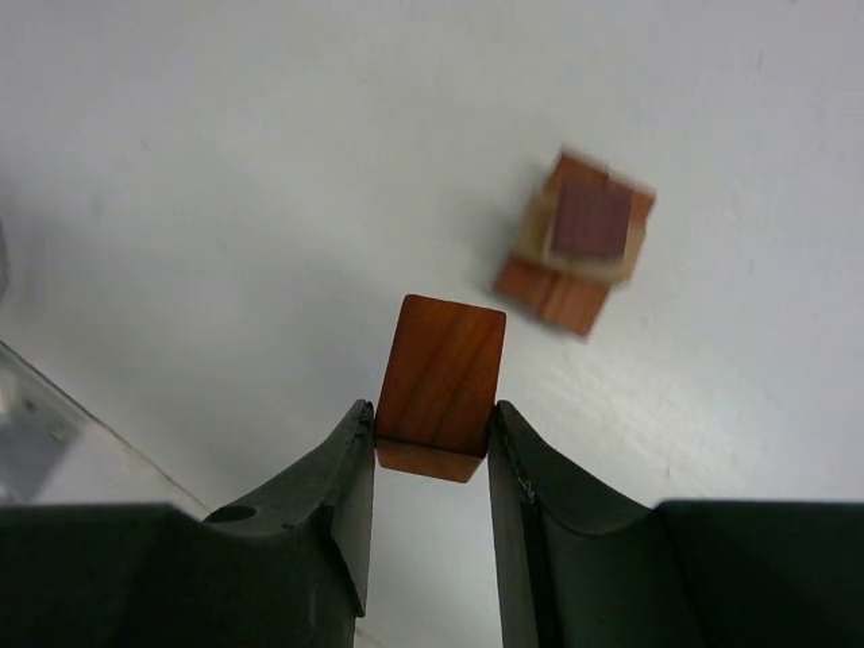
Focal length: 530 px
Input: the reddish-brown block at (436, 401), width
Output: 2.9 centimetres.
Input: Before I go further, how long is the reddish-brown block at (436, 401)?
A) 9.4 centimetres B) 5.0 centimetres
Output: B)
